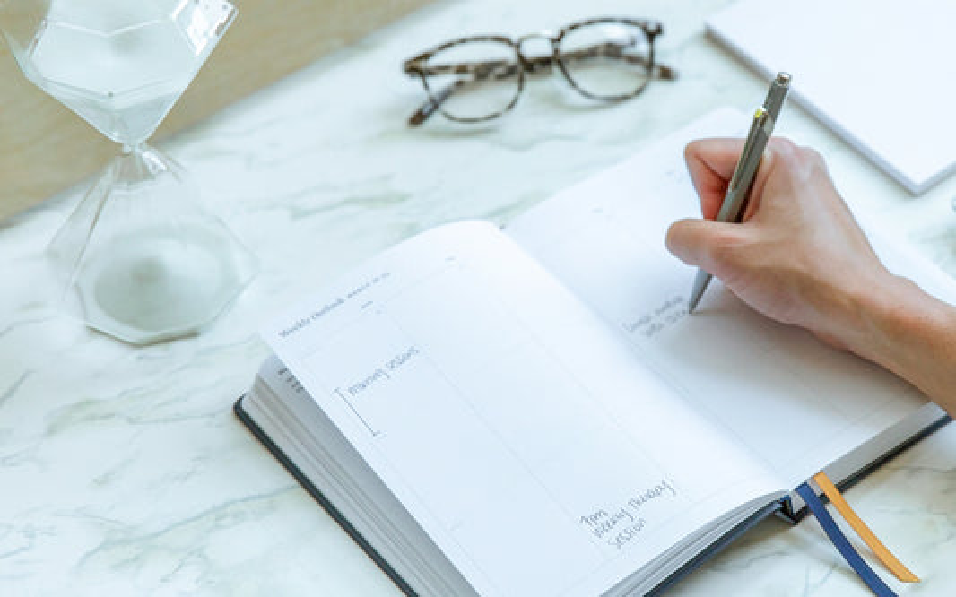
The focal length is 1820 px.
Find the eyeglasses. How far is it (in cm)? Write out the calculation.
Pixel: (504, 69)
Endpoints: (411, 76), (651, 51)
Size in the image = sqrt((651 - 411)^2 + (76 - 51)^2) = 241 px
True size: about 13.5 cm
Distance = focal length * true size / size in the image = 1820 * 13.5 / 241 = 102.0 cm
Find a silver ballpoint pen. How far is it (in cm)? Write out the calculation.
Pixel: (747, 169)
Endpoints: (689, 311), (784, 72)
Size in the image = sqrt((784 - 689)^2 + (311 - 72)^2) = 257 px
True size: about 12.0 cm
Distance = focal length * true size / size in the image = 1820 * 12.0 / 257 = 85.0 cm
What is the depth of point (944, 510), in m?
0.837
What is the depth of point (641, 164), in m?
0.940
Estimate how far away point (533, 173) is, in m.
0.970
